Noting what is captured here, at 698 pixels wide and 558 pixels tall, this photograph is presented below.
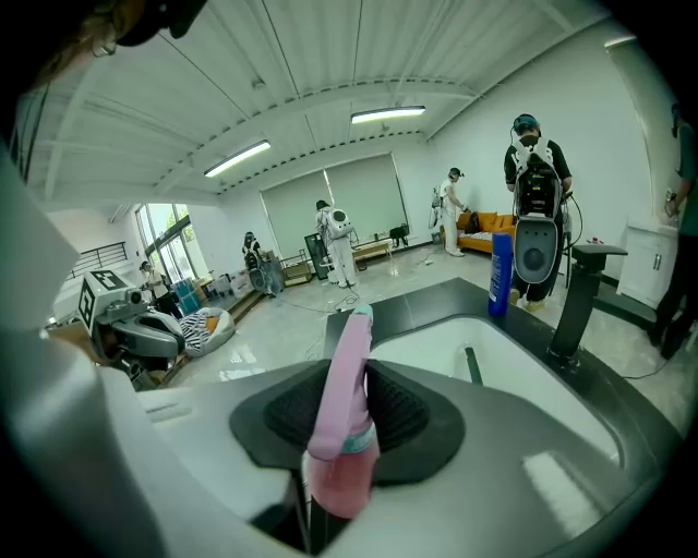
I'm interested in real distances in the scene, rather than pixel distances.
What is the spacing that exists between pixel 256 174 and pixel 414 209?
4.247m

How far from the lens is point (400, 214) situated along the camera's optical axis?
13.641 ft

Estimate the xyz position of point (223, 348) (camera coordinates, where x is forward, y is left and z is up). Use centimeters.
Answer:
(200.3, 185.2, -103.4)

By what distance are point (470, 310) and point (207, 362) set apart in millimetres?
2836

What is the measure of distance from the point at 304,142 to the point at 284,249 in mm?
2700

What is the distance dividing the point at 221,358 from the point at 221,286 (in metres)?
2.915

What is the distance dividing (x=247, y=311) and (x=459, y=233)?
473.2cm

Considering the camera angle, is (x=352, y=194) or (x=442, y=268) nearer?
(x=442, y=268)

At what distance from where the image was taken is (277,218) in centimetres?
408.4

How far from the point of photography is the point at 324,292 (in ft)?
10.066

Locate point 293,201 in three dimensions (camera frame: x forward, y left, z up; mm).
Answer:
(3963, 1404, 2032)

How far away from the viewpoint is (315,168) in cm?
363.1

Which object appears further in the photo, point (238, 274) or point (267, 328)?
point (238, 274)

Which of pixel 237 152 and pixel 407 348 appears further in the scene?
pixel 237 152

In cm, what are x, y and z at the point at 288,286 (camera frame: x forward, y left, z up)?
(411.4, 152.9, -18.9)

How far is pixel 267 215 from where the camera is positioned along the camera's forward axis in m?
4.000

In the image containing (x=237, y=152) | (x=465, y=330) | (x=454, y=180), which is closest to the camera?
(x=465, y=330)

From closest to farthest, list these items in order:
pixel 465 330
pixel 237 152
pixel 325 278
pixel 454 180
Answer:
pixel 465 330
pixel 237 152
pixel 454 180
pixel 325 278

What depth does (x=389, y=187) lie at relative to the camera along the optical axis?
3921mm

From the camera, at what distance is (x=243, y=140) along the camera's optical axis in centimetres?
188.3

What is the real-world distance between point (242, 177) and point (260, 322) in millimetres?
3500

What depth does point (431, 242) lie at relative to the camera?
429.6cm

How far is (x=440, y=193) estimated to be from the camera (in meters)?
2.673
